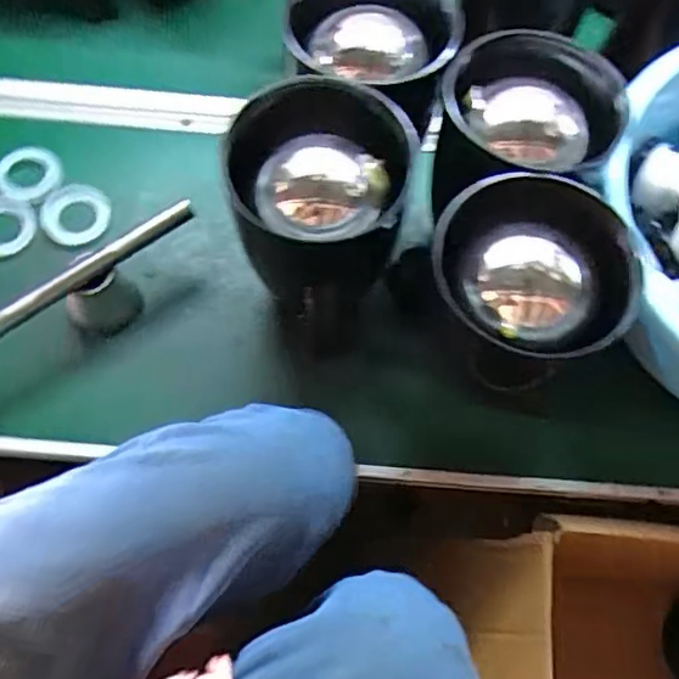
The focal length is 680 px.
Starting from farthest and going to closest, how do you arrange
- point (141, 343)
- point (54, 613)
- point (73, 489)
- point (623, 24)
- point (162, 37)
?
point (162, 37) > point (623, 24) > point (141, 343) > point (73, 489) > point (54, 613)

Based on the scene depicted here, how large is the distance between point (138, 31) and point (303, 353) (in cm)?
46.9

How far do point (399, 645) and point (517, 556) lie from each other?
0.550ft

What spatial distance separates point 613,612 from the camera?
2.661 feet

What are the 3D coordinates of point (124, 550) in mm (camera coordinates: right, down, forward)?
(-130, 127, 410)

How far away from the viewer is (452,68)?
501 mm

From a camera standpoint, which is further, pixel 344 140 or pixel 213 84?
pixel 213 84

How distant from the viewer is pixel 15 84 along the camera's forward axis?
698 mm

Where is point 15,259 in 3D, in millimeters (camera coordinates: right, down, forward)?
(-297, -73, 623)

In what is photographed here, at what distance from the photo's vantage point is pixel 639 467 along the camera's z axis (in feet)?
1.91

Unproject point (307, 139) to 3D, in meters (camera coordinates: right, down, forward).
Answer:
(-0.023, -0.141, 0.477)

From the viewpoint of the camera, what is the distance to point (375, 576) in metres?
0.43

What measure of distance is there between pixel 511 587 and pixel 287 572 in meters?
0.17

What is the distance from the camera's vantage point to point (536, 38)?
0.50 meters

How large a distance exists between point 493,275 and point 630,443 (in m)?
0.23

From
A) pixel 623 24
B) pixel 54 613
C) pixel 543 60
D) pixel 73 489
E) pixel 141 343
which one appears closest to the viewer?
pixel 54 613

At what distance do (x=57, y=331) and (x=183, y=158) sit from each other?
0.674 ft

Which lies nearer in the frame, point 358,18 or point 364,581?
point 364,581

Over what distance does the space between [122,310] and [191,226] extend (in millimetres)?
100

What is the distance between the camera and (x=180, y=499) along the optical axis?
0.41m

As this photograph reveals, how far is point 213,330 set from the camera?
1.944 feet

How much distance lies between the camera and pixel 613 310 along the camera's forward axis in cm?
41.5

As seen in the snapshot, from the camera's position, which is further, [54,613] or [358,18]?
[358,18]
